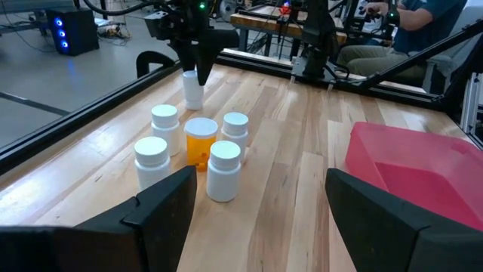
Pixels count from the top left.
Left or right: which lateral move takes the gripper toward the white cap at x=152, y=146?
A: left
B: right
A
In the frame, is the pale pill bottle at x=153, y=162 right or left of the jaws?
A: left
B: right
A
